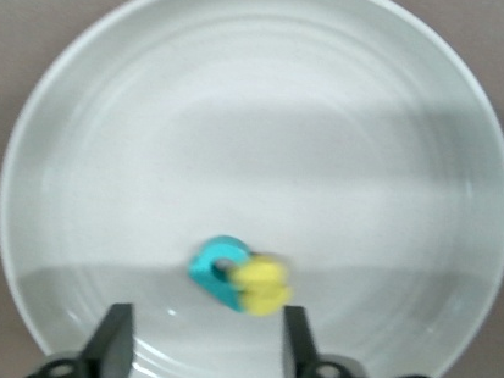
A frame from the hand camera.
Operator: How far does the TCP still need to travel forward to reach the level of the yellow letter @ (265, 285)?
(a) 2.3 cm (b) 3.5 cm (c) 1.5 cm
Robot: b
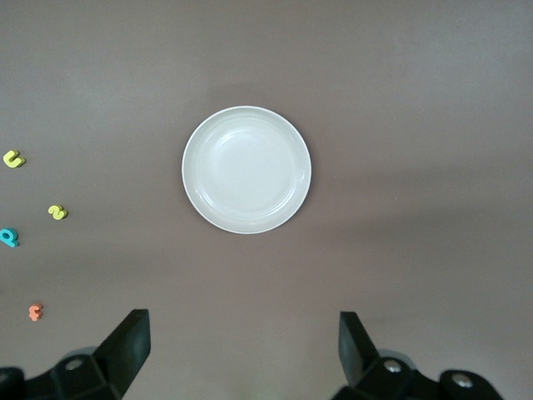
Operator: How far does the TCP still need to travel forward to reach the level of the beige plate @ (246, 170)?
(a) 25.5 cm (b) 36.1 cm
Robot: b
